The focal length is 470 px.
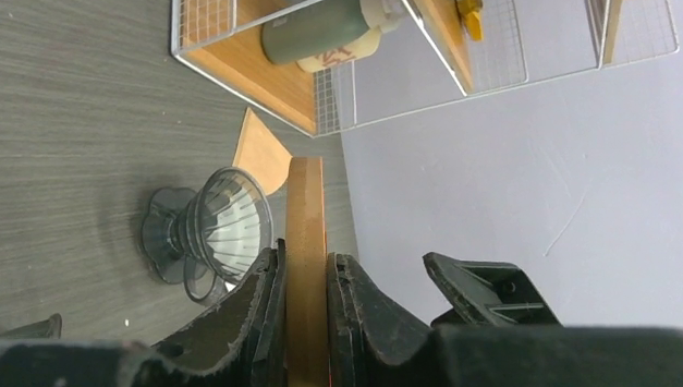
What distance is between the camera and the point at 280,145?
0.658m

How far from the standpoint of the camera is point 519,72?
0.762m

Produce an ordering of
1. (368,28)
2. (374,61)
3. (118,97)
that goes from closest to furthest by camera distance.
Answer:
(118,97) < (368,28) < (374,61)

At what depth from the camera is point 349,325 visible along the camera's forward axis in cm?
8.5

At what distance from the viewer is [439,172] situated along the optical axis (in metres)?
0.825

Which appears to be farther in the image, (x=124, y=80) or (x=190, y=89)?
(x=190, y=89)

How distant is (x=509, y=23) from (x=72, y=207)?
68.3 centimetres

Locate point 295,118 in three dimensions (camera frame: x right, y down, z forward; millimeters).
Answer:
(-68, -110, 689)

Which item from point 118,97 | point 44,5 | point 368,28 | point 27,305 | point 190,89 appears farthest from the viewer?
point 368,28

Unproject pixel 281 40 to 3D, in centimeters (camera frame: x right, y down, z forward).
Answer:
(-7.9, -19.9, 61.4)

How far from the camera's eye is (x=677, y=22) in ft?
2.277

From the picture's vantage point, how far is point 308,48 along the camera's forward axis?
61.4cm

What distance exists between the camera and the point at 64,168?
0.356 m

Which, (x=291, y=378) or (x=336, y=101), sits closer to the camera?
(x=291, y=378)

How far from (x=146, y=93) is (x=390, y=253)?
541 mm

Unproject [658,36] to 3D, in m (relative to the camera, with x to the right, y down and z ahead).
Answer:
(0.454, -0.225, 0.696)

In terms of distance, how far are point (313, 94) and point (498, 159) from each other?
1.057ft

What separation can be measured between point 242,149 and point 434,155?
0.379m

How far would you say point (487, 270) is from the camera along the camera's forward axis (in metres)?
0.233

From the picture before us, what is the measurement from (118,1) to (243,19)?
0.194m

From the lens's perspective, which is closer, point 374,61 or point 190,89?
point 190,89

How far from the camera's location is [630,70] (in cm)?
71.4

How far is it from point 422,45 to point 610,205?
0.396 m
